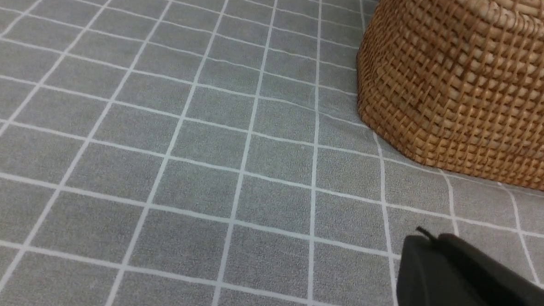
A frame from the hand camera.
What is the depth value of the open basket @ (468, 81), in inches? 10.4 in
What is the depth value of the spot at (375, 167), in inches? 11.7 in
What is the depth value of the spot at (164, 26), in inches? 14.4 in
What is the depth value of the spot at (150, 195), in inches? 9.5 in
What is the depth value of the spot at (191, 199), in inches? 9.6 in
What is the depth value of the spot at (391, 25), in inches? 12.1 in
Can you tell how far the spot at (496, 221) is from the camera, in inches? 11.3 in
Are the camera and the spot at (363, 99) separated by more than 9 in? yes
